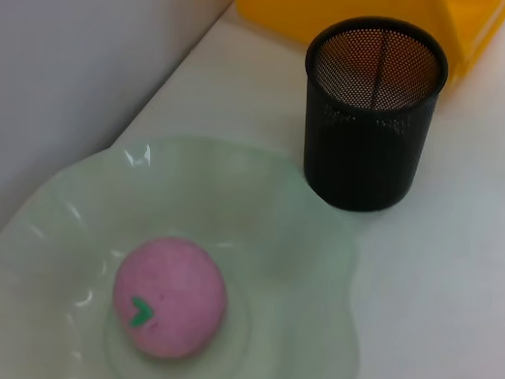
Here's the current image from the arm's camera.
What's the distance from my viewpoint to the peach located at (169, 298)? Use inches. The camera is 12.7 inches from the peach located at (169, 298).
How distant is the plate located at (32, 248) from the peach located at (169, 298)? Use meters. Somewhere around 0.097 meters.
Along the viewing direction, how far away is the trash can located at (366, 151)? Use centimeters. I'd say 36.0 centimeters.
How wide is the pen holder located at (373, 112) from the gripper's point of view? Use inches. Looks like 3.0 inches.
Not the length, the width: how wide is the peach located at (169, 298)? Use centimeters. My estimate is 6.2 centimeters.
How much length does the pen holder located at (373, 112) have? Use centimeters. Probably 12.9 centimeters.
